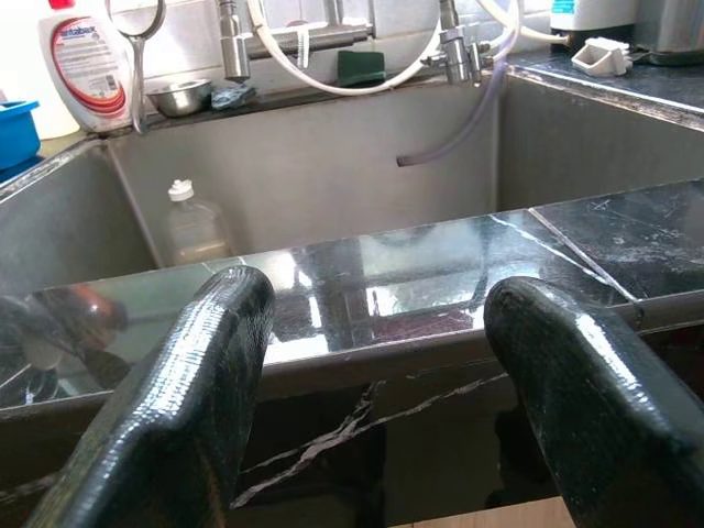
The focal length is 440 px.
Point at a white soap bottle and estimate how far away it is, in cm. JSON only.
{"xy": [196, 230], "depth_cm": 56.3}
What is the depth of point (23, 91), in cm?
54.7
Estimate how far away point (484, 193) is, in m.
0.65
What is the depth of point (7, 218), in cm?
38.0
